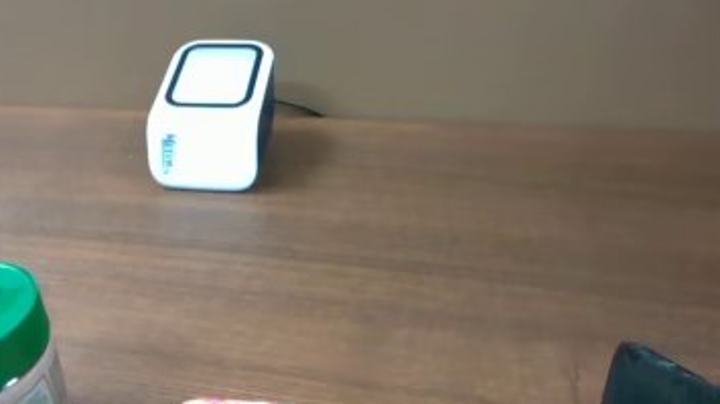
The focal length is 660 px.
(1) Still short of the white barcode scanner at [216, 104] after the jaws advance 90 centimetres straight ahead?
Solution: No.
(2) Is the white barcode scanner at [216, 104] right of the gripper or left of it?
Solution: Left.
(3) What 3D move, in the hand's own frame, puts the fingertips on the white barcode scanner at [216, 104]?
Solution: Left by 6.0 centimetres, down by 12.6 centimetres, forward by 41.1 centimetres.
